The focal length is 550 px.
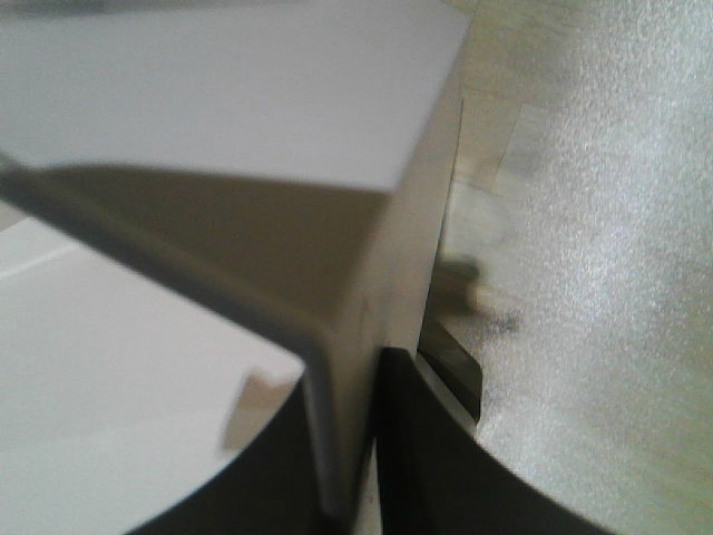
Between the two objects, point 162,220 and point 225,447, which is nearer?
point 162,220

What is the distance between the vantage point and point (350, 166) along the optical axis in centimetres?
10.6

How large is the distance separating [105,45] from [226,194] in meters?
0.041

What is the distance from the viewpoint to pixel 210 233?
0.282ft

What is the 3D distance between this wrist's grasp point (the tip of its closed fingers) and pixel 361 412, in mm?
13

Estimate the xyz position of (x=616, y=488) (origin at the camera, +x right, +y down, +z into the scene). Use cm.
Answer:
(33.0, 30.8, 71.7)

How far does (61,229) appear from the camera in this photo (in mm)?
78

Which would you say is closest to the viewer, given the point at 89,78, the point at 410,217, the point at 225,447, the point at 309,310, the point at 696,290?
the point at 309,310

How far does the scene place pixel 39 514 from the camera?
254 millimetres

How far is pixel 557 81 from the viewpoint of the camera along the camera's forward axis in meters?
0.674

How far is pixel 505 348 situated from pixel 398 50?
2.068ft

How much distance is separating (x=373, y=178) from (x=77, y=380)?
24.5 cm

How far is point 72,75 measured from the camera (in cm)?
9.7

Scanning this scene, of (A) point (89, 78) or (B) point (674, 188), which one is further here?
(B) point (674, 188)

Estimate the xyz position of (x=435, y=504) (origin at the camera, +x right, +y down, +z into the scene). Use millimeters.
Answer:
(9, 29, 64)

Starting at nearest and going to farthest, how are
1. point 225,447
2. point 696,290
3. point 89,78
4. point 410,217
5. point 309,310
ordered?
point 309,310
point 89,78
point 410,217
point 225,447
point 696,290

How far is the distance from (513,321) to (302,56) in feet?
2.098

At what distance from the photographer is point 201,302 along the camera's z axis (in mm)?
74

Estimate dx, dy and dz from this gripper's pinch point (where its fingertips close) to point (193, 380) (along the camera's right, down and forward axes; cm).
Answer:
(-8.4, 3.7, 16.0)

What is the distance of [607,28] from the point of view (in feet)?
2.097

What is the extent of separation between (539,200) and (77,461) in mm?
582

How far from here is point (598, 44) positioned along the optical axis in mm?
651

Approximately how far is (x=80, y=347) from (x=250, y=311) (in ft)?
0.881

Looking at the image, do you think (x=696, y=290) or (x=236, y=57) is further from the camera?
(x=696, y=290)

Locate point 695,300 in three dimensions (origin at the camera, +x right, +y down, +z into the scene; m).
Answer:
(0.384, 0.058, 0.638)

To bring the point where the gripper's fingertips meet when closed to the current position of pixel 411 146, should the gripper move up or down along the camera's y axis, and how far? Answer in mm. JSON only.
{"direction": "up", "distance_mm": 52}

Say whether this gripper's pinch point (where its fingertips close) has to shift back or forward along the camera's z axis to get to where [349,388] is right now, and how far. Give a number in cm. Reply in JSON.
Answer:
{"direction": "back", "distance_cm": 2.1}
